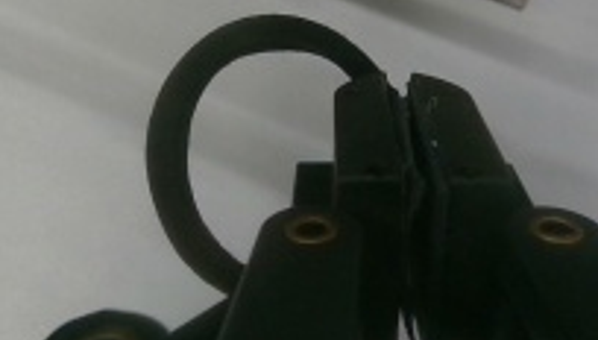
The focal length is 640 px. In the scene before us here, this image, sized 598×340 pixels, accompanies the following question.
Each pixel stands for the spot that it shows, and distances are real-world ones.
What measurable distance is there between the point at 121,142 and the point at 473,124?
0.434 feet

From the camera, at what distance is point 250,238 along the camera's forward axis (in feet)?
0.612

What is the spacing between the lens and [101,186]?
0.194 metres

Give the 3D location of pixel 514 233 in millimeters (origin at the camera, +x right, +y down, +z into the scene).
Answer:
(25, 7, 73)

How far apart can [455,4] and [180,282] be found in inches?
4.84

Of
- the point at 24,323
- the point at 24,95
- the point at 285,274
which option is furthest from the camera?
the point at 24,95

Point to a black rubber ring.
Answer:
(180, 142)

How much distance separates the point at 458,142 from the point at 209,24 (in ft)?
0.454

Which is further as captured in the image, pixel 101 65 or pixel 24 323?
pixel 101 65

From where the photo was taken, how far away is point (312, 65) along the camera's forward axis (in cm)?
20.1

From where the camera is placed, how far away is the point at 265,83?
20.1 cm

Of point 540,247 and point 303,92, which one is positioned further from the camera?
point 303,92

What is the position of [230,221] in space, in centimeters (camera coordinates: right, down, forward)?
(-2.0, 1.4, 18.8)

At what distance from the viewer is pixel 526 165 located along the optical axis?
18.8 centimetres

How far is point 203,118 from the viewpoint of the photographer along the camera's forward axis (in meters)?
0.199

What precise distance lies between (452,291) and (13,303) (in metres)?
0.144

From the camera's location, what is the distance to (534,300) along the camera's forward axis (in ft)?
0.213

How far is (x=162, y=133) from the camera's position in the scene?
106mm
